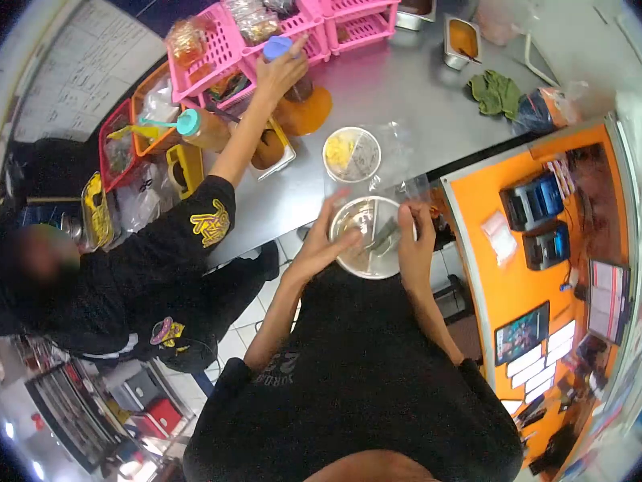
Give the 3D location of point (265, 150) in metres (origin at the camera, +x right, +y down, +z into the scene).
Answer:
(-0.142, -0.229, 0.590)

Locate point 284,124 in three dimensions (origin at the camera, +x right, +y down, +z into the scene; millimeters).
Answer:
(-98, -311, 607)

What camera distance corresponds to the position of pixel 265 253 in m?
1.528

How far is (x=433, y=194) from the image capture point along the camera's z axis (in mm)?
673

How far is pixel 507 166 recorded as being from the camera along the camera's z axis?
52.0 cm

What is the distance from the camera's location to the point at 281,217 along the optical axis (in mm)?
640

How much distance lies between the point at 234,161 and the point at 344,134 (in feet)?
0.858

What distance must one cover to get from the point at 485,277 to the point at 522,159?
36.4 cm

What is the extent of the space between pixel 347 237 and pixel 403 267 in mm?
91

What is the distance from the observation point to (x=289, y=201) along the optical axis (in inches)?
24.80

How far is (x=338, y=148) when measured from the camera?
528 millimetres

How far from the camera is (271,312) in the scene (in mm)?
382

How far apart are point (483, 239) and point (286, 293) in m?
0.521

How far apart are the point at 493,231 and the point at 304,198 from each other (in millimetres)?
517

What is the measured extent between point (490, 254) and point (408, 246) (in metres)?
0.405

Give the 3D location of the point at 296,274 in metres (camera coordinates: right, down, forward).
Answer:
(-0.037, 0.051, 0.369)

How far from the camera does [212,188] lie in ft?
1.292

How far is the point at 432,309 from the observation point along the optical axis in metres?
0.334
